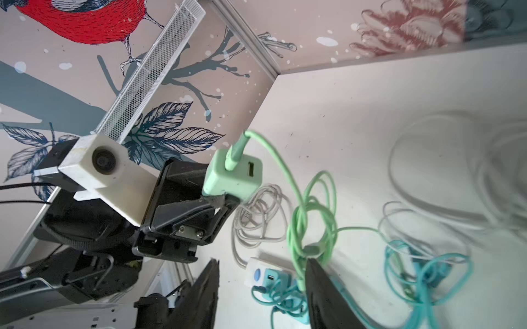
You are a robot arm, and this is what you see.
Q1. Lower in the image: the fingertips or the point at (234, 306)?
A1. The point at (234, 306) is lower in the image.

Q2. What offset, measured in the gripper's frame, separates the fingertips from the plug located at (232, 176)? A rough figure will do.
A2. 2cm left, 2cm up and 6cm forward in the gripper frame.

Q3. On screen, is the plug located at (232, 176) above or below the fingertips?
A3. In the photo, the plug located at (232, 176) is above the fingertips.

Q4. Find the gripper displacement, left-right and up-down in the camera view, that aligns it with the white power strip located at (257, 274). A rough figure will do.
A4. 1cm left and 27cm down, then it's aligned.

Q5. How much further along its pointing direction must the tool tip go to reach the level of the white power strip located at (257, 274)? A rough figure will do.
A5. 18cm more.

